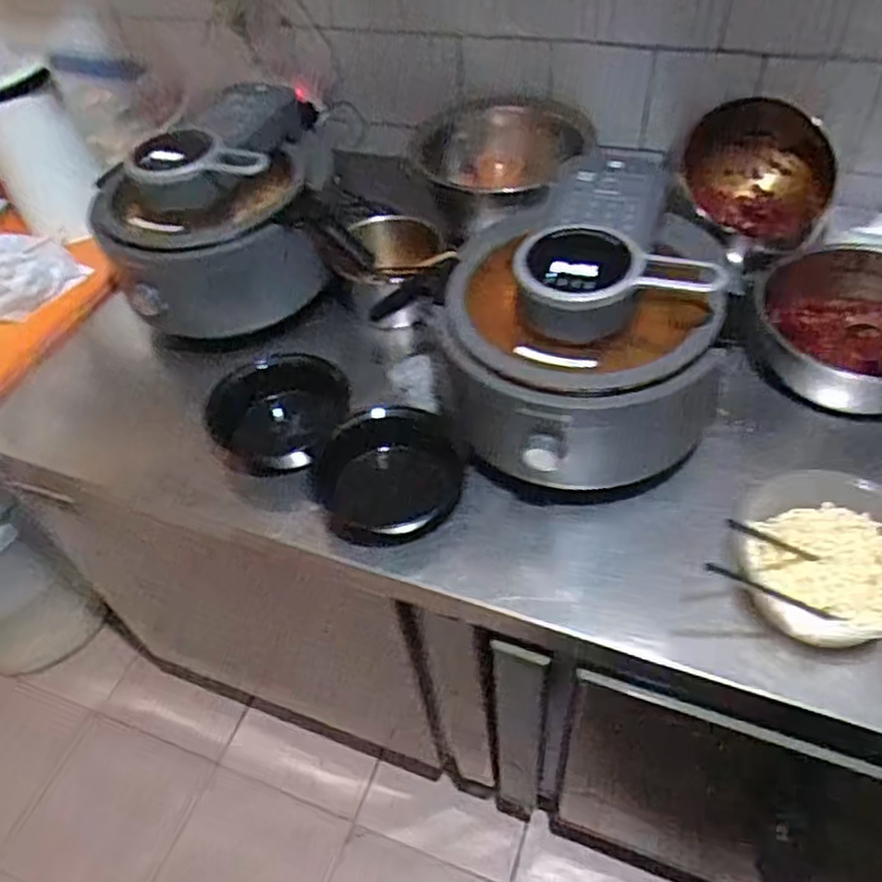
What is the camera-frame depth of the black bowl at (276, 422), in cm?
84.8
